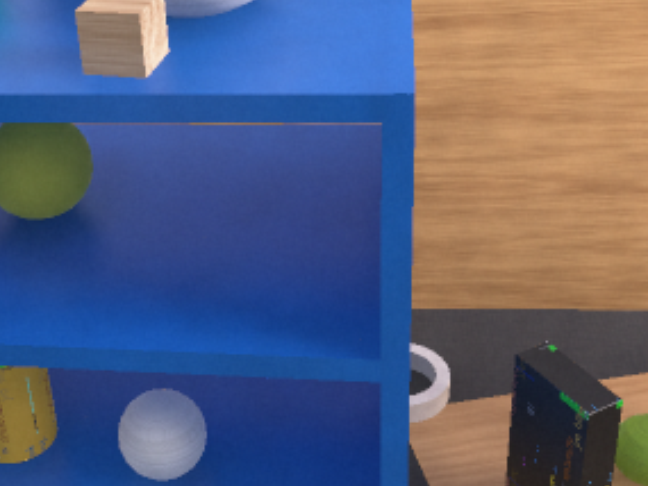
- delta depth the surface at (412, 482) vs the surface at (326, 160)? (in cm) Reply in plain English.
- 22.1 cm behind.
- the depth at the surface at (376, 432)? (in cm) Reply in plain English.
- The camera is 88.7 cm from the surface at (376, 432).
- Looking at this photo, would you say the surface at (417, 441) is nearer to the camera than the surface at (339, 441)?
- No.
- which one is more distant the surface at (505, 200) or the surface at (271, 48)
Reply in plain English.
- The surface at (505, 200) sits farther back.
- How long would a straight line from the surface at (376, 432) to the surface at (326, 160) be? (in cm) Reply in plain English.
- My estimate is 21.8 cm.
